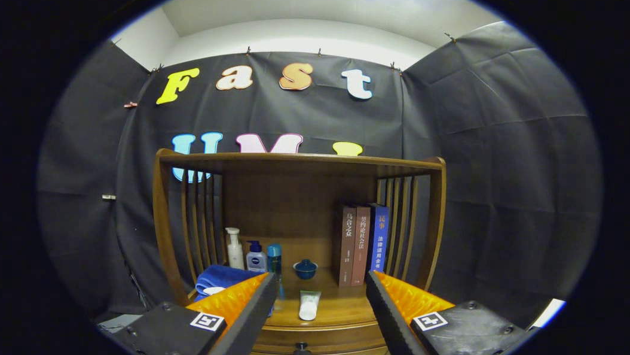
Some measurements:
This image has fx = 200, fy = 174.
From where this photo was taken, how far away is the spot at (404,204)? Answer: 0.462 metres
What's the straight distance from the blue towel at (220,276) over to the drawer at (321,336)? Answer: 0.281 metres
How far does the camera sit from the spot at (213,197)? Answer: 0.524 metres
From this vantage point, how far off is the blue towel at (220,276)? Answer: 0.370 metres
In terms of distance from the camera, does the drawer at (321,336) exceed the spot at (241,58)? Answer yes or no. Answer: no
Find out if the teal bottle at (274,260) is farther than 0.2 metres from the camera
Answer yes or no. Answer: yes
Calculate the distance from the spot at (213,197) to the teal bottle at (274,260). Answer: 0.273 metres
In terms of depth, which comes first from the camera: the spot at (187,201) or the spot at (311,93)? Answer: the spot at (187,201)
